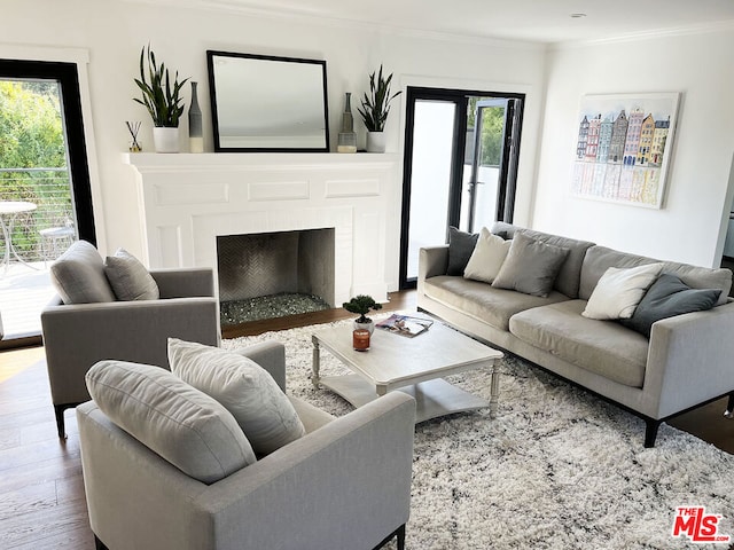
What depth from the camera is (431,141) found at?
17.8ft

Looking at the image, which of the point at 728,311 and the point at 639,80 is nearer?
the point at 728,311

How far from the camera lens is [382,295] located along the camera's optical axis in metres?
5.13

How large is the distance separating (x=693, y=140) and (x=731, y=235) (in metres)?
2.08

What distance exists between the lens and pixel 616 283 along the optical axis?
330 cm

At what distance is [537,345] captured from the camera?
3334 millimetres

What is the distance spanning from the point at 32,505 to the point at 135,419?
123 cm

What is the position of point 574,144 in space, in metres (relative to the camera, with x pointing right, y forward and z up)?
(2.07, 5.54, 1.30)

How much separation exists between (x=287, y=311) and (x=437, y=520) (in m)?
2.82

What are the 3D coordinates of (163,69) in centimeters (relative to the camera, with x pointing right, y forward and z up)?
(-144, 392, 146)

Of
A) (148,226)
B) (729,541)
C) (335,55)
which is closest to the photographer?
(729,541)

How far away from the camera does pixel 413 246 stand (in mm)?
5652

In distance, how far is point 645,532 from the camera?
2193 mm

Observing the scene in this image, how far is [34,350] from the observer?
12.6 ft

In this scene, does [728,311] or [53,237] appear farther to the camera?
[53,237]

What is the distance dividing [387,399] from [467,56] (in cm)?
433

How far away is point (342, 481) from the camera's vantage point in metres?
1.66

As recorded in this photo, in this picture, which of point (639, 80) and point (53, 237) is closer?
point (53, 237)

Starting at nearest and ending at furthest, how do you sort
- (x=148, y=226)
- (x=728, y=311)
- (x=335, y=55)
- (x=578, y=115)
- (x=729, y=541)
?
1. (x=729, y=541)
2. (x=728, y=311)
3. (x=148, y=226)
4. (x=335, y=55)
5. (x=578, y=115)

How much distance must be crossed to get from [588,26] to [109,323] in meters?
4.30

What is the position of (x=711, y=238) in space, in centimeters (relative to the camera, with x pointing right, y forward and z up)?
(278, 447, 29)

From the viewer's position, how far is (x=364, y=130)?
4.91 m

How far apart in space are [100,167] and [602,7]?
3.69 meters
